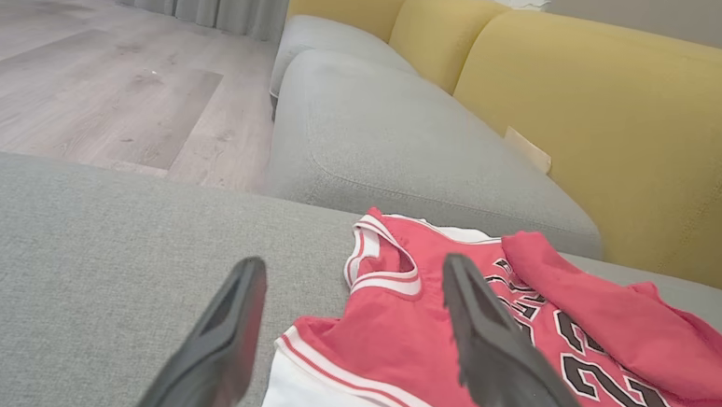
<question>Check whether the distance from the camera to pixel column 137, row 161 exceeds 70 centimeters. Return a boolean.</question>
<answer>True</answer>
<question>Is it pixel column 429, row 335 or pixel column 542, row 139 that's farther from the camera?</question>
<answer>Pixel column 542, row 139.</answer>
<question>How far does pixel column 39, row 373 lie from the point of view of this shot?</question>
<answer>20.7 centimeters.</answer>
<question>How far are pixel column 395, row 169 and pixel column 542, row 139 from each other?</question>
<answer>56.5 centimeters.</answer>
